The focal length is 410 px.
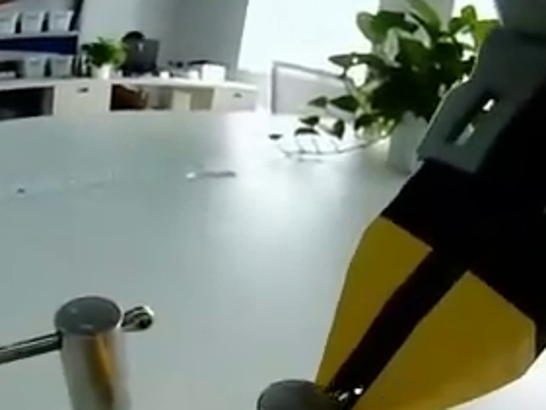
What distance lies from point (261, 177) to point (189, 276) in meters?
0.27

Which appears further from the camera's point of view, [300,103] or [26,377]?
[300,103]

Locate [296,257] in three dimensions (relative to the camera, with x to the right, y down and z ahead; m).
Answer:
(0.018, 0.039, 0.308)

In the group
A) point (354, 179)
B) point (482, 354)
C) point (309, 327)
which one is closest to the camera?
point (482, 354)

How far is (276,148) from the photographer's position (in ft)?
2.35

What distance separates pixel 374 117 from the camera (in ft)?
2.29

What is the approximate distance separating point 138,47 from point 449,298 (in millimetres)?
3794

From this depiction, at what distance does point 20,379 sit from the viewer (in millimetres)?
144

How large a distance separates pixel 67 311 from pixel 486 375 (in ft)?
0.34

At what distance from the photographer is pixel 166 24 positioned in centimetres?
514.5

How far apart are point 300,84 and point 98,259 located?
154.7cm

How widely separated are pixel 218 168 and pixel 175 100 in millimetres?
3184

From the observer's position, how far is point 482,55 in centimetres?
11.7

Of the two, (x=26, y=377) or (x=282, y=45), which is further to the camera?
(x=282, y=45)

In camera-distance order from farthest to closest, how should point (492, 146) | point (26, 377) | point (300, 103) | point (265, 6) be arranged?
point (265, 6), point (300, 103), point (26, 377), point (492, 146)

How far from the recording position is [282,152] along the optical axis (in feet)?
2.28

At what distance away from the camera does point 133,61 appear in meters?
3.32

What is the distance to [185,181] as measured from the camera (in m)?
0.45

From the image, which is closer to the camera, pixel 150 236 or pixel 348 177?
pixel 150 236

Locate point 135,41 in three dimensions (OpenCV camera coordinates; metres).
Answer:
(-1.195, -1.515, 3.360)

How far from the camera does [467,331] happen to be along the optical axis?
0.07 m

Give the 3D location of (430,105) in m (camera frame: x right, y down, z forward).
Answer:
(0.267, -0.181, 0.664)

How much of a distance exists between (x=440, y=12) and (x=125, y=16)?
3948 mm
